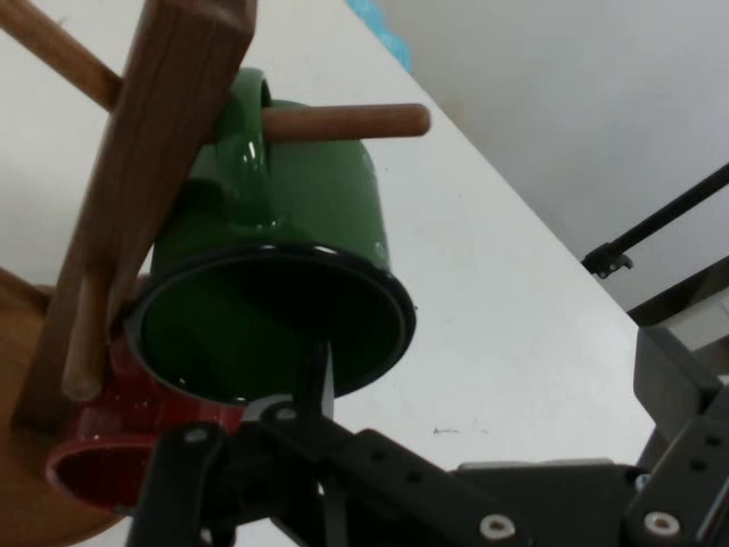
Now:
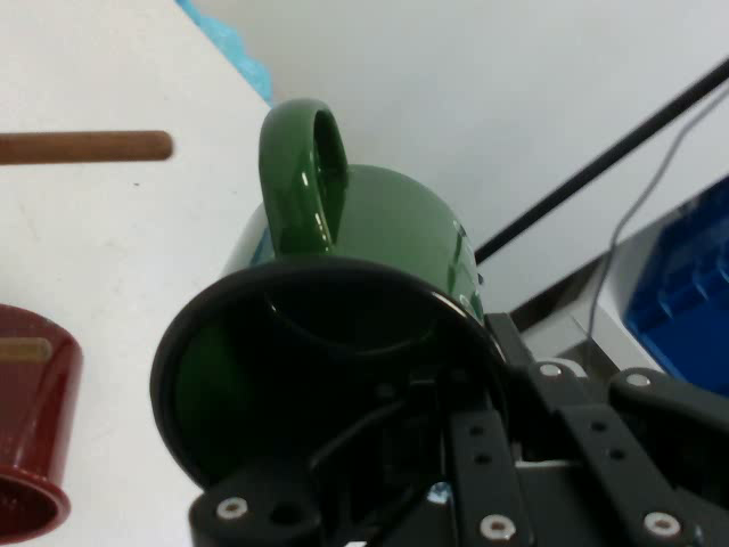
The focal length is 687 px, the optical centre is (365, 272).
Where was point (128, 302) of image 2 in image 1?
hidden
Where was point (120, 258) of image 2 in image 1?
hidden
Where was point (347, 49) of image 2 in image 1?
[484, 20]
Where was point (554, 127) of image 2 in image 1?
[711, 99]
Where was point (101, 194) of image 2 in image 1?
hidden
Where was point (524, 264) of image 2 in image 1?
[668, 249]
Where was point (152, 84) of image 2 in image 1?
[305, 61]
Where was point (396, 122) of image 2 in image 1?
[532, 96]
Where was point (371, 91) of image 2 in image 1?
[507, 64]
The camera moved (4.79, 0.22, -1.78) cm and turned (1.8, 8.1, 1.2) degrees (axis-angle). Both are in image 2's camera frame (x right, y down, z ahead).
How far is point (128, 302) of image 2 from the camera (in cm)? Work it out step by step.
In image 1: hidden, so can't triangulate
Depth ≈ 50.0 cm
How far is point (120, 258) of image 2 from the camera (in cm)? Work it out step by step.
In image 1: hidden, so can't triangulate
Depth ≈ 51.5 cm
